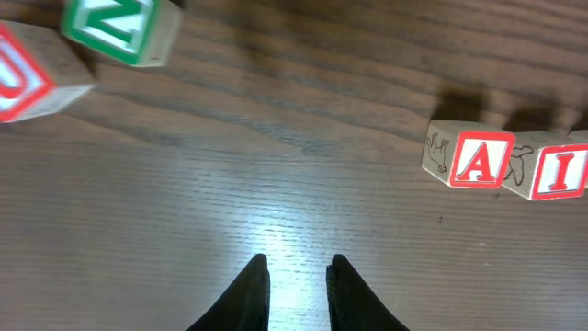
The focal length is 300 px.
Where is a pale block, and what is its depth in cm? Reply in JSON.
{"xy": [46, 77], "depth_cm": 11.9}
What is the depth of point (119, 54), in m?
0.119
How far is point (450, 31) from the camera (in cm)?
15.4
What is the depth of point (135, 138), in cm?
16.0
